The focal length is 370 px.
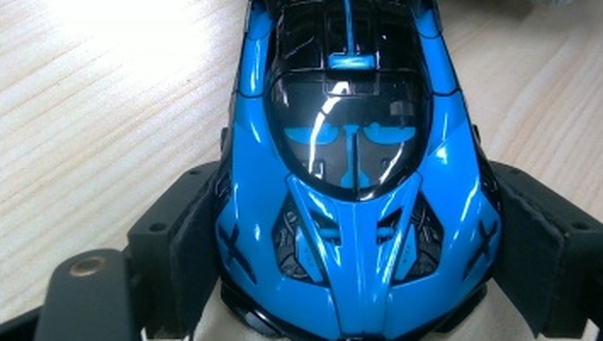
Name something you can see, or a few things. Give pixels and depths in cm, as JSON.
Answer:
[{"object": "blue toy car", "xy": [349, 168], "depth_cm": 7.9}]

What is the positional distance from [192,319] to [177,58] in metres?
0.103

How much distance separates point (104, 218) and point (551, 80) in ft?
0.522

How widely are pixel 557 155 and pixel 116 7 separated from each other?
0.179 metres

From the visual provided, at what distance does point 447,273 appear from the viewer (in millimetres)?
72

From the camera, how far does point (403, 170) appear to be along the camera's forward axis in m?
0.079

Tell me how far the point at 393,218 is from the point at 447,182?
0.047 feet

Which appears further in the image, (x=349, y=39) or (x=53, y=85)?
(x=53, y=85)

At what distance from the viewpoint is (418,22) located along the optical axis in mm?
101

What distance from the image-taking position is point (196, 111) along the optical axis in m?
0.129

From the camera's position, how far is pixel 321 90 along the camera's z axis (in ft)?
0.274

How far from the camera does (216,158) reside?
0.119 m

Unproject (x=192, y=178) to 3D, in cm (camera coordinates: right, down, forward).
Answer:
(-2.4, 0.2, 8.4)

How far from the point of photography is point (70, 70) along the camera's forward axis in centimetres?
14.0

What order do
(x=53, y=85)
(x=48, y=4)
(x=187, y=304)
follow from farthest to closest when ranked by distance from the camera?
1. (x=48, y=4)
2. (x=53, y=85)
3. (x=187, y=304)

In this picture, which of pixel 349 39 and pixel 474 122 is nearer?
pixel 349 39

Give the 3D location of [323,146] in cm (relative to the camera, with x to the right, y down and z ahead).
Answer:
(0.5, -0.5, 8.1)

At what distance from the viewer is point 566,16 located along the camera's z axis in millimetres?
148
